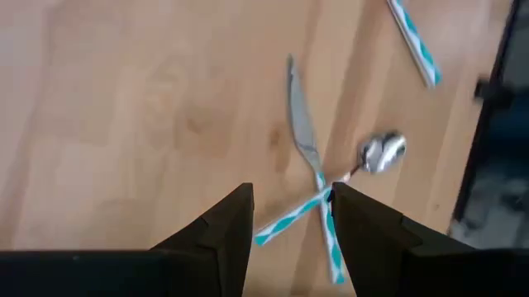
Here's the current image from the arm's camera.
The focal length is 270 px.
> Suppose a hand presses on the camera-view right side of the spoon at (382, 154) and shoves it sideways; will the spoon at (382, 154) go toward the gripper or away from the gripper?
toward the gripper
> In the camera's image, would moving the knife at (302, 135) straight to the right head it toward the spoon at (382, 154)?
yes
